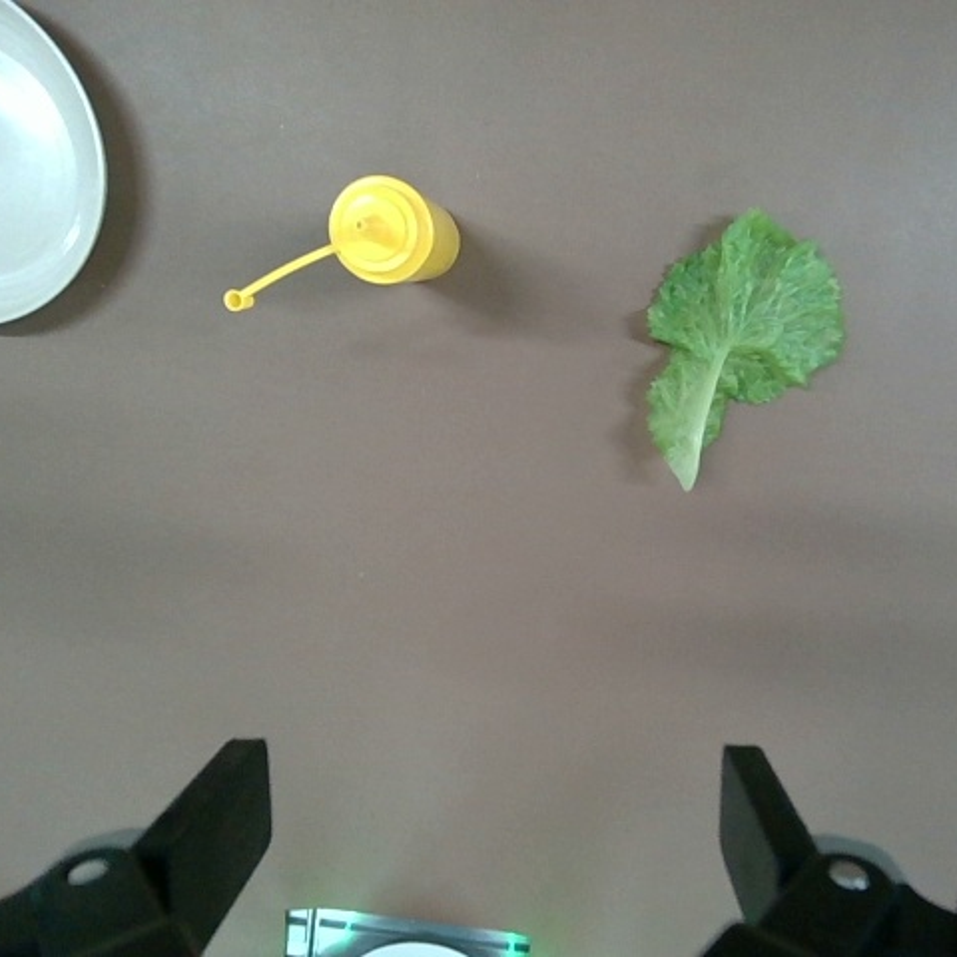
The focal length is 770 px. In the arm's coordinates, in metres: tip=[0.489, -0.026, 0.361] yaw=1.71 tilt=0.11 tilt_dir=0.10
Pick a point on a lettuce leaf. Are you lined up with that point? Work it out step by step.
Lettuce leaf: pixel (738, 329)
Going straight down, the gripper lands at: (534, 447)
Gap right in the image ≈ 0.130 m
Gap up in the image ≈ 0.078 m
Image right, in the arm's axes = (cos(yaw), sin(yaw)) = (cos(1.71), sin(1.71)) = (-0.139, 0.990)
Image up, in the arm's axes = (-sin(yaw), cos(yaw)) = (-0.990, -0.139)
Move = gap right × image right + gap up × image up = 0.130 × (-0.139, 0.990) + 0.078 × (-0.990, -0.139) = (-0.095, 0.118) m
New position = tip + move = (0.489, -0.026) + (-0.095, 0.118) = (0.394, 0.092) m
Length of the move = √((-0.095)² + 0.118²) = 0.151 m
Lined up (within 0.02 m)? 0.151 ≥ 0.02, so no
